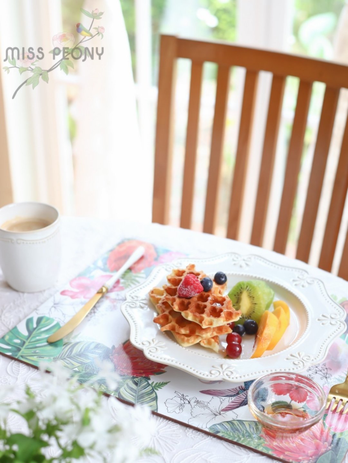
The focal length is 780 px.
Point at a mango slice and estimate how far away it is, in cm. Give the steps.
Position in the image: (265, 333)
Endpoints: (256, 357), (272, 312)
Apparent size = √((272 - 256)² + (357 - 312)²) = 48 px
True size ≈ 5.7 cm
Depth = focal length · true size / apparent size = 780 · 5.7 / 48 = 92.6 cm
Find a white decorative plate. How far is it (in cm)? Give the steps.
Position in the image: (211, 364)
Endpoints: (130, 323), (344, 317)
Apparent size = √((344 - 130)² + (323 - 317)²) = 214 px
True size ≈ 26.0 cm
Depth = focal length · true size / apparent size = 780 · 26.0 / 214 = 94.8 cm
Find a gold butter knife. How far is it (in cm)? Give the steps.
Position in the image: (95, 297)
Endpoints: (50, 343), (144, 247)
Apparent size = √((144 - 50)² + (343 - 247)²) = 134 px
True size ≈ 16.9 cm
Depth = focal length · true size / apparent size = 780 · 16.9 / 134 = 98.4 cm
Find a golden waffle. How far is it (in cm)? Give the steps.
Position in the image: (202, 302)
Endpoints: (167, 278), (235, 320)
Apparent size = √((235 - 167)² + (320 - 278)²) = 80 px
True size ≈ 9.6 cm
Depth = focal length · true size / apparent size = 780 · 9.6 / 80 = 93.6 cm
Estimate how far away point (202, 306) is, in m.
0.925
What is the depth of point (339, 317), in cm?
95.2
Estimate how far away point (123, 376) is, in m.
0.879
